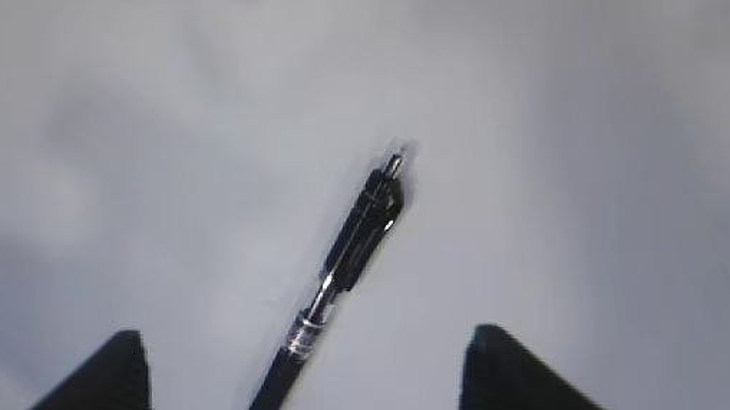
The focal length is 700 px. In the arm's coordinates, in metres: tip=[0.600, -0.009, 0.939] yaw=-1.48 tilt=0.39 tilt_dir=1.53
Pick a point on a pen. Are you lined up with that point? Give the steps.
Pen: pixel (379, 205)
Spot straight below the gripper: (447, 131)
Offset right in the picture ≈ -0.020 m
Offset up in the picture ≈ -0.026 m
Picture right, in the arm's axes = (cos(yaw), sin(yaw)) = (cos(-1.48), sin(-1.48)) = (0.091, -0.996)
Picture up, in the arm's axes = (-sin(yaw), cos(yaw)) = (0.996, 0.091)
Move = offset right * picture right + offset up * picture up = -0.020 * (0.091, -0.996) + (-0.026) * (0.996, 0.091) = (-0.028, 0.018) m
Target = tip + move = (0.600, -0.009) + (-0.028, 0.018) = (0.572, 0.009) m
Length of the move = sqrt((-0.028)^2 + 0.018^2) = 0.033 m
Lined up (within 0.02 m)? 0.033 >= 0.02, so no
